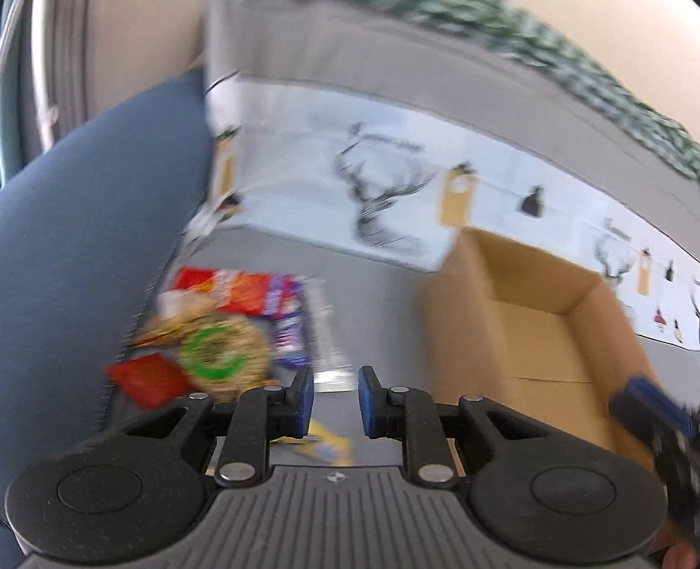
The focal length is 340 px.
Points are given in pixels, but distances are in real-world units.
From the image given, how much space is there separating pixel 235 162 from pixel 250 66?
17.3cm

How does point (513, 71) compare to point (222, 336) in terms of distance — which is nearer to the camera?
point (222, 336)

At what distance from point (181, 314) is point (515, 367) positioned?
0.390 m

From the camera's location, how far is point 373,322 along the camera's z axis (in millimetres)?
412

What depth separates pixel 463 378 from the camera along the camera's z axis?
297 mm

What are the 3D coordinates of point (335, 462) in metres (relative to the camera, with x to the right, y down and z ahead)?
(-0.012, 0.159, 0.273)

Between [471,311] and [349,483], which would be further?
[471,311]

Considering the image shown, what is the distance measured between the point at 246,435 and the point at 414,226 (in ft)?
1.769

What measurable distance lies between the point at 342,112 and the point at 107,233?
0.427 meters

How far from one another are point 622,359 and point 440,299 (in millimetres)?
294

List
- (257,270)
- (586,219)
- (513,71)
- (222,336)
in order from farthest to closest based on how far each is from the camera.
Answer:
1. (586,219)
2. (513,71)
3. (257,270)
4. (222,336)

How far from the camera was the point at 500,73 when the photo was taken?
0.484 metres

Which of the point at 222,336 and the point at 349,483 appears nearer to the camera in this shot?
the point at 349,483

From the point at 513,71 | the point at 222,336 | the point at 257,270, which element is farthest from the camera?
the point at 513,71

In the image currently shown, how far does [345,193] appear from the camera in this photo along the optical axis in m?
0.557

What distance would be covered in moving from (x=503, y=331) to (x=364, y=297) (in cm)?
19.7

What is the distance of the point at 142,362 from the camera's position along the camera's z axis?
25.6cm

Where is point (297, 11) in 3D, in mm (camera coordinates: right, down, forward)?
(-81, -450, 415)

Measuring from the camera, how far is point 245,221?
0.481m

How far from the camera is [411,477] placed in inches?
2.35

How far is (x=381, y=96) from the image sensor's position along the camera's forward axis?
0.509 meters

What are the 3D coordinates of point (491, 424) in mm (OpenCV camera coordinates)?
(38, 37, 79)

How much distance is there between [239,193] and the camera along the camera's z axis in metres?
0.527
